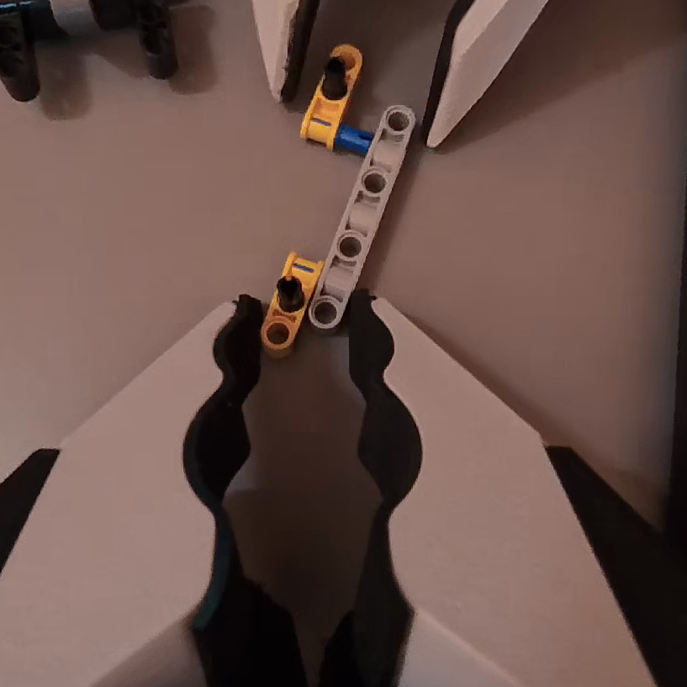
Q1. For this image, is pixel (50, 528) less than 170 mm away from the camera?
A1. Yes.

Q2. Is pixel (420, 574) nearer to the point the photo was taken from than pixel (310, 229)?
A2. Yes.

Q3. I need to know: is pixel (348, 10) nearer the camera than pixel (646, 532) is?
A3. No.

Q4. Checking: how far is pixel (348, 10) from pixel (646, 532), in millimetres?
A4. 143 mm.

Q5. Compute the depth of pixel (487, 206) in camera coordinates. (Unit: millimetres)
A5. 163 mm.

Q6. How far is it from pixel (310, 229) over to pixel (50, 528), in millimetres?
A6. 97 mm.

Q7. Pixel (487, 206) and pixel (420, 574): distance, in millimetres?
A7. 107 mm.

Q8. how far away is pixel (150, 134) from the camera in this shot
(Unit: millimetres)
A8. 163 mm.

